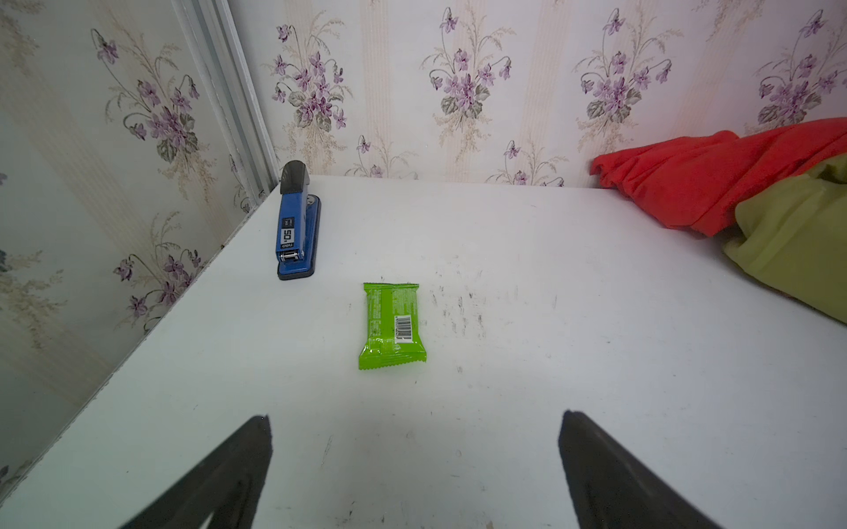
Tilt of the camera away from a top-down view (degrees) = 48
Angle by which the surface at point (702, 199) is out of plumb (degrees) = 32
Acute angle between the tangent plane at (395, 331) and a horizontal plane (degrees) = 3
